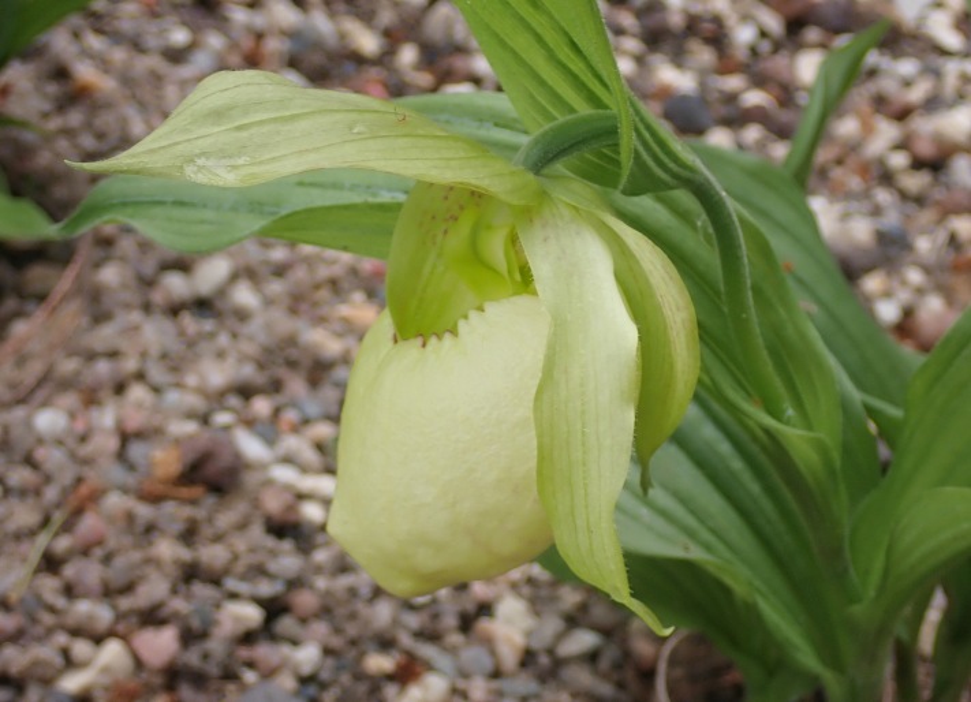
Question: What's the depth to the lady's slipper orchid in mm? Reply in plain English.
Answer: I'd say 276mm.

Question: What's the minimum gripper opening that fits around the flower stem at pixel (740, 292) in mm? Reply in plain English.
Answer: Just about 4mm.

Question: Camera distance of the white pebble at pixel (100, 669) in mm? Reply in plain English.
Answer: Looks like 412mm.

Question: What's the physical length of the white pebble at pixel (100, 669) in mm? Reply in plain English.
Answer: Looks like 18mm.

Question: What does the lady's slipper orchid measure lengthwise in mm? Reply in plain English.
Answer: Roughly 102mm at its longest.

